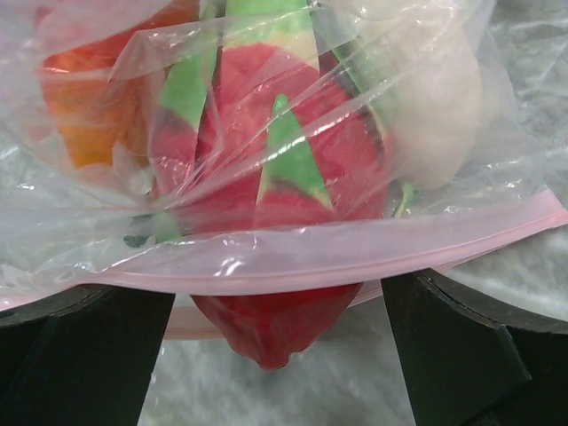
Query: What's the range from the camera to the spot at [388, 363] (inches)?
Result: The spot at [388, 363] sits about 6.4 in away.
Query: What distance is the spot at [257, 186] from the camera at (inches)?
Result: Close to 4.2 in.
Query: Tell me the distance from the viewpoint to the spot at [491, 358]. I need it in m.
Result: Close to 0.067 m.
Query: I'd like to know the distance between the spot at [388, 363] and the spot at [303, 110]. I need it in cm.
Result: Close to 12.1 cm.
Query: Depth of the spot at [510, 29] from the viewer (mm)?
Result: Its depth is about 182 mm.
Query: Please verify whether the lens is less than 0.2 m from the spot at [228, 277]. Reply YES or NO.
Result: YES
